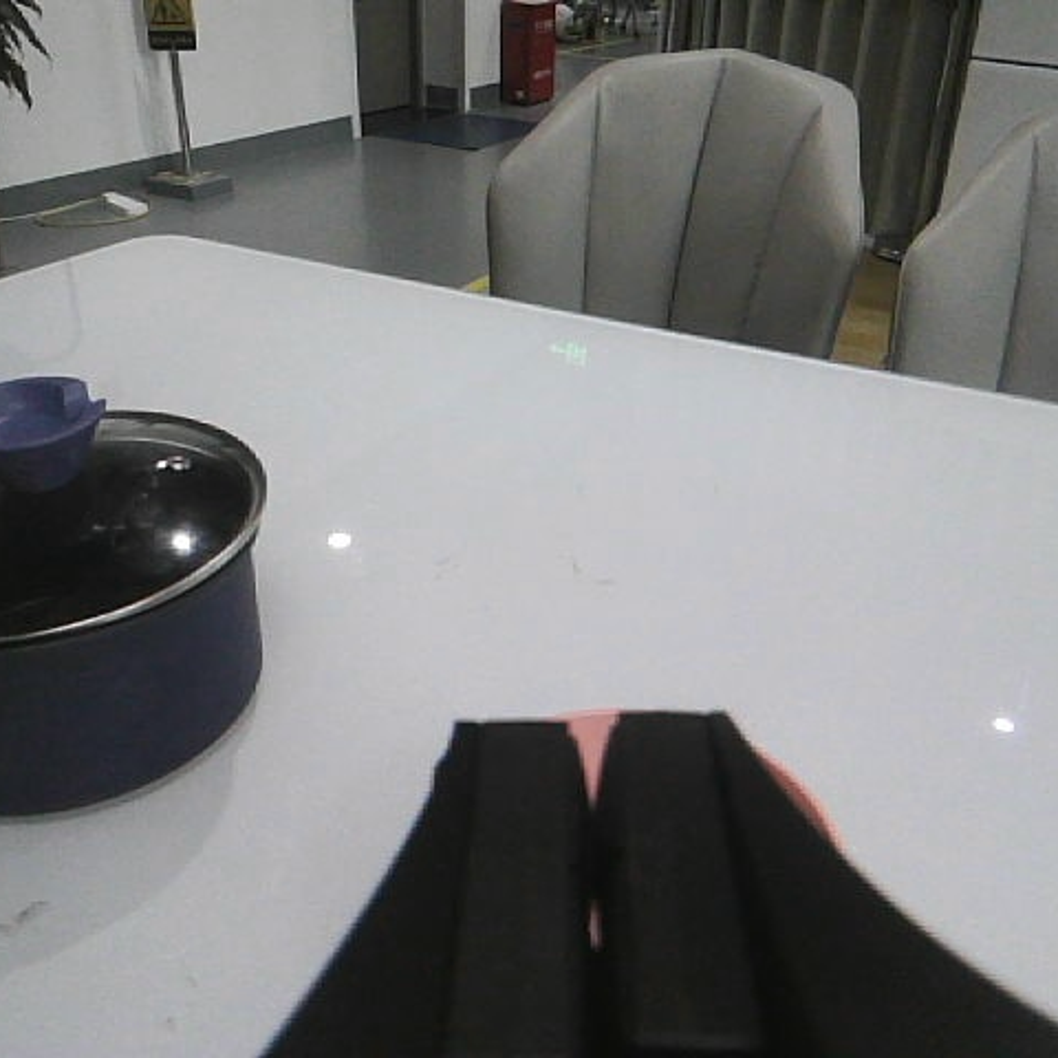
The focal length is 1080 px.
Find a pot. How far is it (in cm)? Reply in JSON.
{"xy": [67, 616], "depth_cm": 38.0}
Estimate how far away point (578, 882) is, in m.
0.077
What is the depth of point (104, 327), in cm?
87.3
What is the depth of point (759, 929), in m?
0.071
